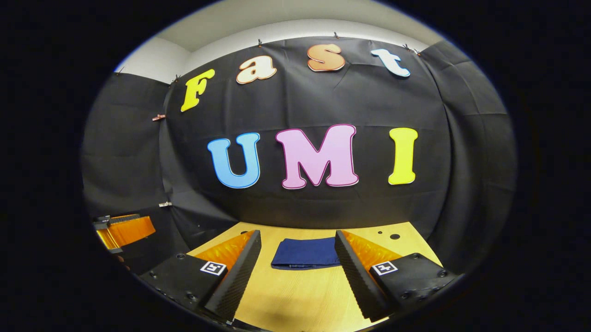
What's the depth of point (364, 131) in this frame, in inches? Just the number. 24.1
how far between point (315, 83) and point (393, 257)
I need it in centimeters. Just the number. 77.7
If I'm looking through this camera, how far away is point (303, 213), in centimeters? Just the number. 78.2
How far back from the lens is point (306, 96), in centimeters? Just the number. 63.6
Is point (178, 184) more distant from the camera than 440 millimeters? Yes
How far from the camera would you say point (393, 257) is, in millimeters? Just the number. 73
